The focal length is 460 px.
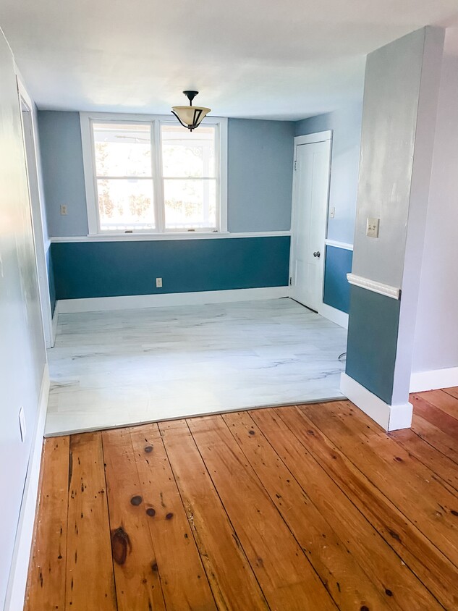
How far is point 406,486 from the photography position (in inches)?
90.3

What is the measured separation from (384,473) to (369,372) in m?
0.71

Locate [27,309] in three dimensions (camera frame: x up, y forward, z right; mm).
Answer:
(-22, 2494, -1106)

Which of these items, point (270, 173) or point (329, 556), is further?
point (270, 173)

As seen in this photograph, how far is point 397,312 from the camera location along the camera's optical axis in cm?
262

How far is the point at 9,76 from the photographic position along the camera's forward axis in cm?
238

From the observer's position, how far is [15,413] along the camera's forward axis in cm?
189

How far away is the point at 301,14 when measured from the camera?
6.77ft

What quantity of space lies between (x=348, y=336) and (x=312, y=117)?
3.11m

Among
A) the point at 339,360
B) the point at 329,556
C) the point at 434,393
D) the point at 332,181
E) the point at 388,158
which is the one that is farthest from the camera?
the point at 332,181

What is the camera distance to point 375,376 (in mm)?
2885

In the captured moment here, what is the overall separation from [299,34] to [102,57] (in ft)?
3.97

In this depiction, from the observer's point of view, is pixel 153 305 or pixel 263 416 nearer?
pixel 263 416

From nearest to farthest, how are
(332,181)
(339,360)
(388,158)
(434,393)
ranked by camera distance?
(388,158) → (434,393) → (339,360) → (332,181)

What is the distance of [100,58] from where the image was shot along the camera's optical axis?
9.09 feet

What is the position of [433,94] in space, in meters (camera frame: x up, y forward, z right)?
(1.10, 2.38, 1.07)

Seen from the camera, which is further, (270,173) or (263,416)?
(270,173)

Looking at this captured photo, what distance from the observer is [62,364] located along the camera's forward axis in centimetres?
379

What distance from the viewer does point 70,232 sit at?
16.9ft

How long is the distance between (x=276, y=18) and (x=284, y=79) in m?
1.24

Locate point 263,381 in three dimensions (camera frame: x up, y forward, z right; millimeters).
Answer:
(-583, 3479, 260)

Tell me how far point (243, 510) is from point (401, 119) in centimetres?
218

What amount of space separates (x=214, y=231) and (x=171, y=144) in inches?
44.2
